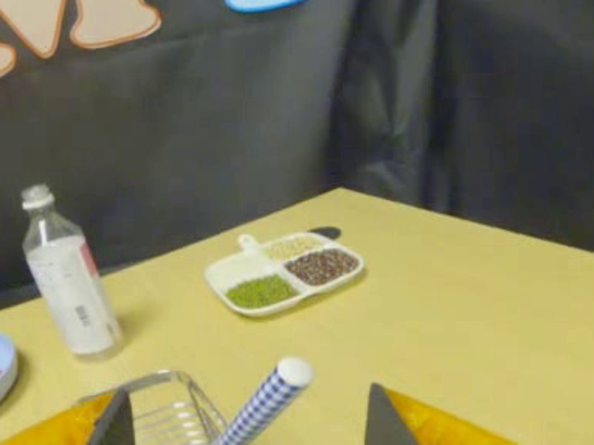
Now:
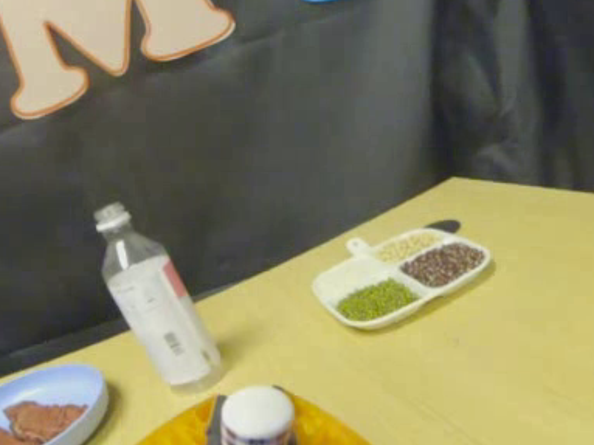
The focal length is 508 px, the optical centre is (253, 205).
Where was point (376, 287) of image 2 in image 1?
[262, 280]
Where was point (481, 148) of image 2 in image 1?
[369, 163]
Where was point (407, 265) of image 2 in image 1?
[290, 264]
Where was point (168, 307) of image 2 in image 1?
[81, 283]
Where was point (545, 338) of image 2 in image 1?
[404, 336]
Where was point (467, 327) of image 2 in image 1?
[339, 324]
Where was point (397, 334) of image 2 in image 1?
[278, 323]
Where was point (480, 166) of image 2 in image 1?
[365, 180]
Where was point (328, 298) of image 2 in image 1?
[218, 286]
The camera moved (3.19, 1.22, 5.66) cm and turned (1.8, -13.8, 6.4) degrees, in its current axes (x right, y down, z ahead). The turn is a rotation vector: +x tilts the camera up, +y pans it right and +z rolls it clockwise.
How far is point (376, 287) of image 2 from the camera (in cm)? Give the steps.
Match in image 1: (262, 280)
Lens distortion: too large to triangulate
Estimated depth: about 47.8 cm
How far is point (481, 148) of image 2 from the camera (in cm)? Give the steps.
Match in image 1: (369, 163)
Lens distortion: too large to triangulate
Estimated depth: about 86.8 cm
